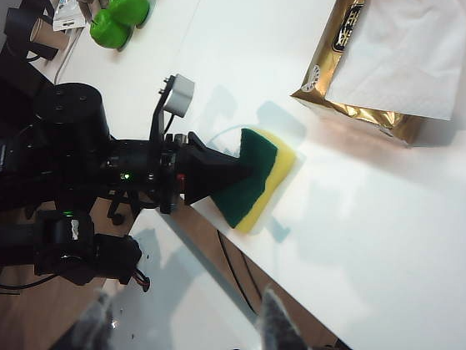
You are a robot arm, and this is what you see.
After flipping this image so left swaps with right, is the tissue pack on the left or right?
left
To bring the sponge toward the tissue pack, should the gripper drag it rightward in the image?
yes
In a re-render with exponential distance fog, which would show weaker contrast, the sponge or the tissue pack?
the sponge
